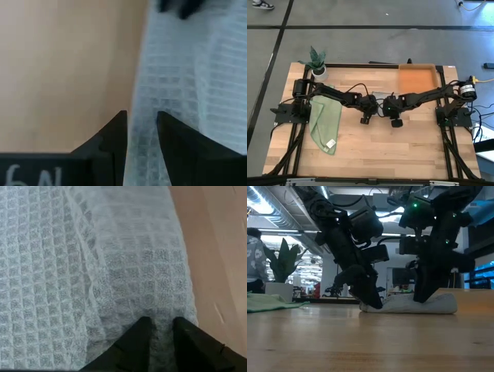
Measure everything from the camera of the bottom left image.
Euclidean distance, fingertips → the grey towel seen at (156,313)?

0.010 meters

